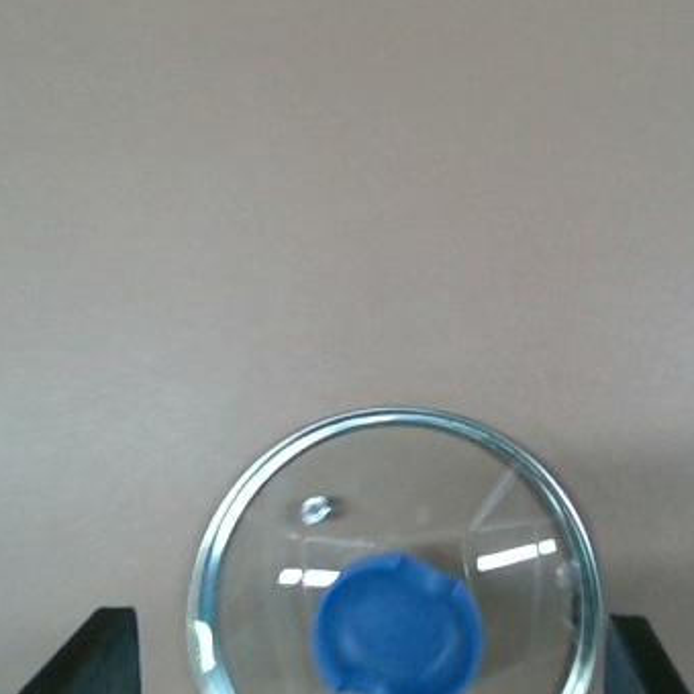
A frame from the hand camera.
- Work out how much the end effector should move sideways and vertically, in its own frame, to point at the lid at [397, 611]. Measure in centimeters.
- right 0.1 cm; down 4.0 cm
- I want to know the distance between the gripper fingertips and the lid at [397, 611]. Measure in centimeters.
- about 12.7 cm
